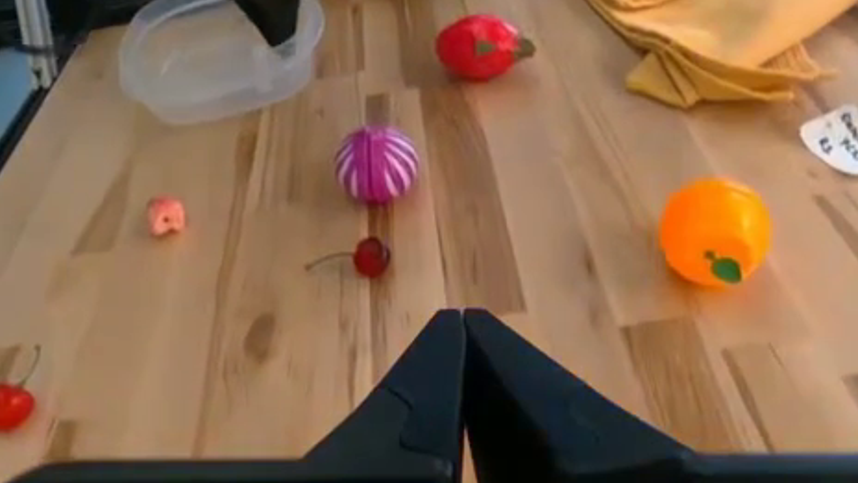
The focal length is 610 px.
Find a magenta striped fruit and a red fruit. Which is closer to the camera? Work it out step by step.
Magenta striped fruit: pixel (376, 161), depth ≈ 38.8 cm
Red fruit: pixel (483, 45), depth ≈ 46.4 cm
Depths: 38.8 < 46.4
Closer: magenta striped fruit
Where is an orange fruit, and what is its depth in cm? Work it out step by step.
Location: (714, 228)
Endpoints: (714, 180), (714, 285)
Span in pixels = 285 - 180 = 105 px
Actual span ≈ 5.4 cm
Distance = focal length * actual span / span in pixels = 610 * 5.4 / 105 = 31.4 cm
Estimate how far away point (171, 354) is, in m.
0.346
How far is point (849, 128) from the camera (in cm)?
38.8
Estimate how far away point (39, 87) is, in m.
0.580
